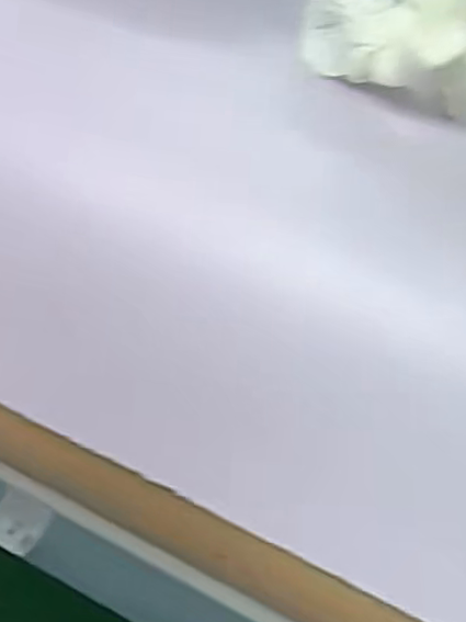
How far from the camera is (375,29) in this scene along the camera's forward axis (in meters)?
0.160

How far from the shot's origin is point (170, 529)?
9.8cm

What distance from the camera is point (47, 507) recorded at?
0.368 feet

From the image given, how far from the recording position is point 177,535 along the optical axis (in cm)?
9.7
